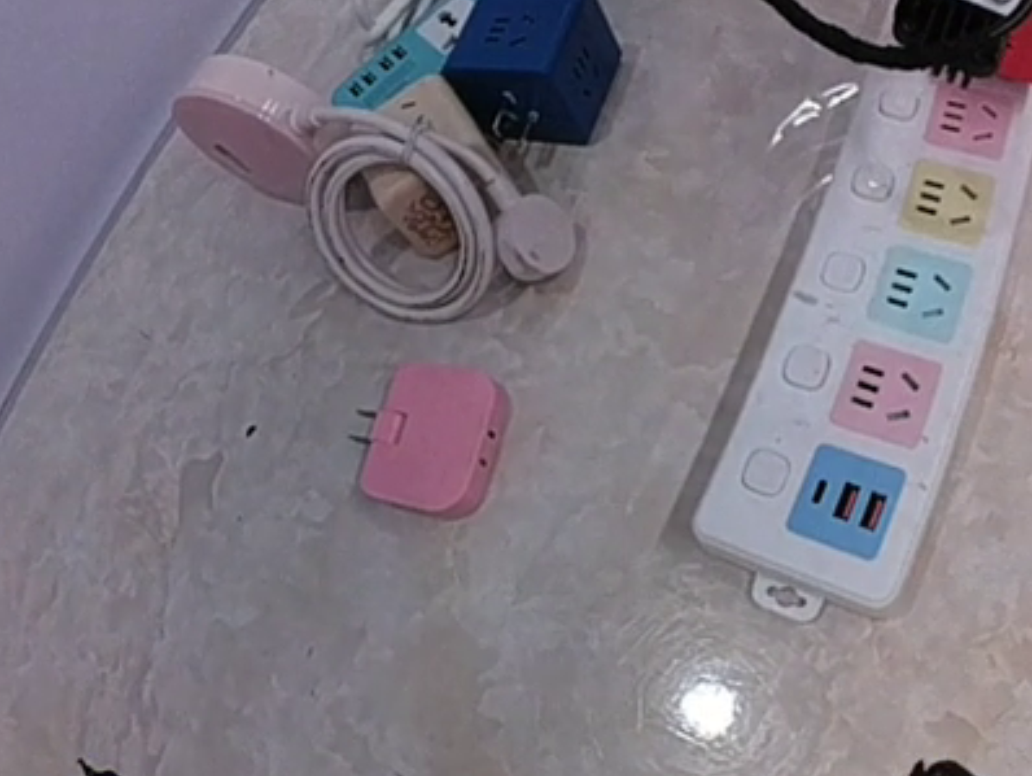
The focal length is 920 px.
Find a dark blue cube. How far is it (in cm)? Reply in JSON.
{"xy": [535, 55], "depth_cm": 39.6}
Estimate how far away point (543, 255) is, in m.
0.394
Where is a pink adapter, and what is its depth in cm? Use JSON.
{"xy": [442, 419], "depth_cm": 39.4}
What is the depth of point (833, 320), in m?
0.325
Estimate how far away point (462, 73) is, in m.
0.416
